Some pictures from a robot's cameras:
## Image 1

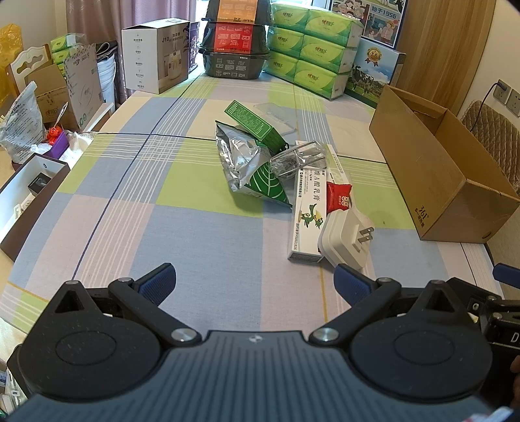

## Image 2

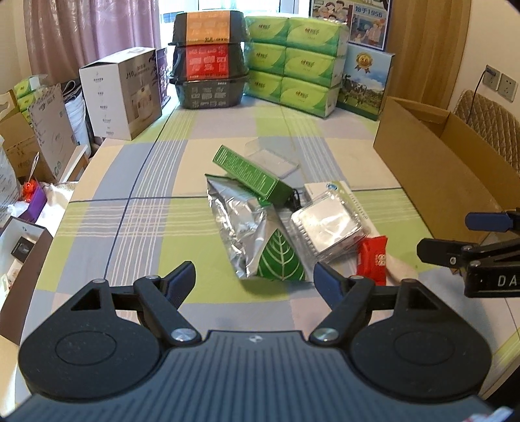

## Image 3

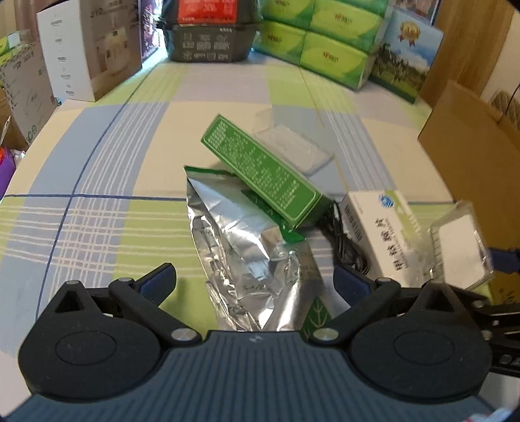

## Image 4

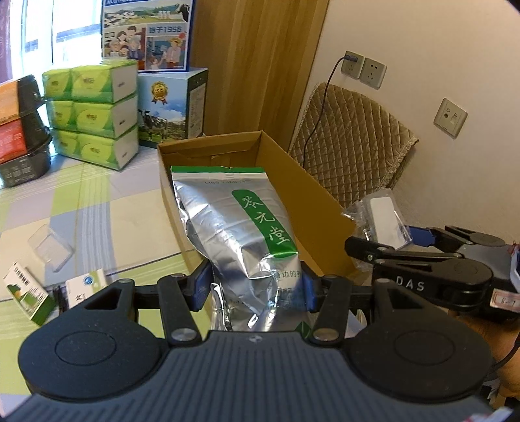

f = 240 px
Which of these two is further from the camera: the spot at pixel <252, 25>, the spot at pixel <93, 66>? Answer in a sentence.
It would be the spot at pixel <252, 25>.
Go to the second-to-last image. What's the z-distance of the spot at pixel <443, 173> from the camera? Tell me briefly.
Looks like 284 millimetres.
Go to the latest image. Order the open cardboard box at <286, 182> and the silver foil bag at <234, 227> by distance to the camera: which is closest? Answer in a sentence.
The silver foil bag is closer.
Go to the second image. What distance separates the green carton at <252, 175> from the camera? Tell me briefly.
319 millimetres from the camera.
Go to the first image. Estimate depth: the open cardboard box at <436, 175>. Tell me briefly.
About 287 millimetres.
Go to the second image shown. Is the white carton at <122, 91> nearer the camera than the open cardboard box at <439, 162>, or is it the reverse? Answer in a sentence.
The open cardboard box is the nearer one.
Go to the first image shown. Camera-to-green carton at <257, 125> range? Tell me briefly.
Depth: 377 millimetres.
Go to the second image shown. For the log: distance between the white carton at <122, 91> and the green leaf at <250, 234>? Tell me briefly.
382 millimetres or so.
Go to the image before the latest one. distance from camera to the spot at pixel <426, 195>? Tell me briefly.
Depth: 260 millimetres.
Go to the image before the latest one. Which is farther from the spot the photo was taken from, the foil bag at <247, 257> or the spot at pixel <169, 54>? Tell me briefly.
Farther: the spot at pixel <169, 54>
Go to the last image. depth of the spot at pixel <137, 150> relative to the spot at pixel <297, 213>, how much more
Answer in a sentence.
That's about 113 millimetres.
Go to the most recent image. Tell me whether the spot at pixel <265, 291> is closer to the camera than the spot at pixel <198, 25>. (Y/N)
Y
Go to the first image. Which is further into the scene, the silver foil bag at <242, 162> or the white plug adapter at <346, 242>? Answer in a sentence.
It's the silver foil bag.
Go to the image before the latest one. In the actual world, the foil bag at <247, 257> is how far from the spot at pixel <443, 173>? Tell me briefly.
Roughly 329 millimetres in a straight line.
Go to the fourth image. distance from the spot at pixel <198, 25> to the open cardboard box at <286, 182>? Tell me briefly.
Estimated: 503 millimetres.
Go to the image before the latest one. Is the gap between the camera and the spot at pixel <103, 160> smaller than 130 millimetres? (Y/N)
N
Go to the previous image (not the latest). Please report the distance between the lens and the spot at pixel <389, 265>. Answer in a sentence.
It's about 168 millimetres away.
